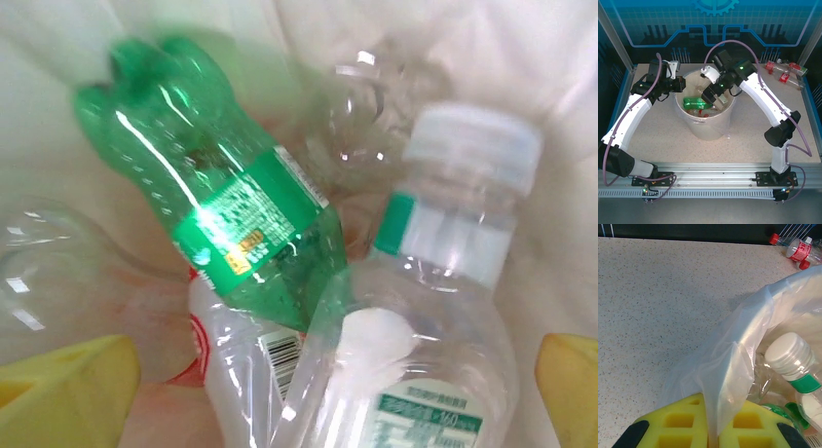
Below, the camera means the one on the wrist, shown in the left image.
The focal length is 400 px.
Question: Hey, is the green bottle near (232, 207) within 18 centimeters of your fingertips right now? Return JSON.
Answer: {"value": true}

